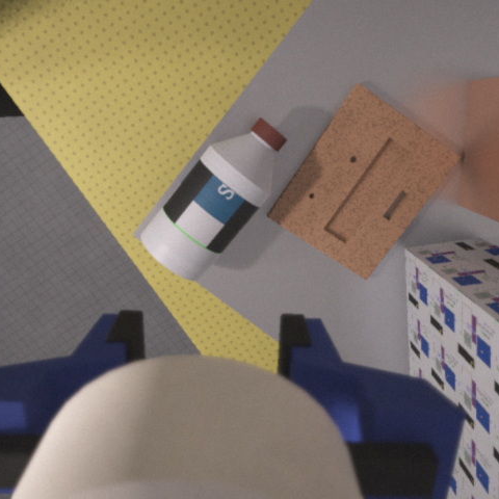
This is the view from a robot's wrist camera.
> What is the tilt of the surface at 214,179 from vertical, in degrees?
64 deg
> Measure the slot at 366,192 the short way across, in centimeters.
3 centimeters
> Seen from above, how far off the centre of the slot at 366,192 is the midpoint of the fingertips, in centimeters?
13 centimeters
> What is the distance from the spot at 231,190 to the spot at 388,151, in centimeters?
16 centimeters
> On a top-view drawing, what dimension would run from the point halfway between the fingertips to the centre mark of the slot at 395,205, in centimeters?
16 centimeters
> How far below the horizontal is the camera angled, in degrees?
73 deg
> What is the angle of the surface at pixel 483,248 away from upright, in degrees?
0 deg
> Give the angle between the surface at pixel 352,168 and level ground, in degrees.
0 deg
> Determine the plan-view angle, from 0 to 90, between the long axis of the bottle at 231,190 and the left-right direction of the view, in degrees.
51 deg
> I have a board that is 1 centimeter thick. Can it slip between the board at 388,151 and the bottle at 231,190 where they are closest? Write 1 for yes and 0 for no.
1
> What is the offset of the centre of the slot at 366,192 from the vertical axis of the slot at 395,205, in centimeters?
3 centimeters
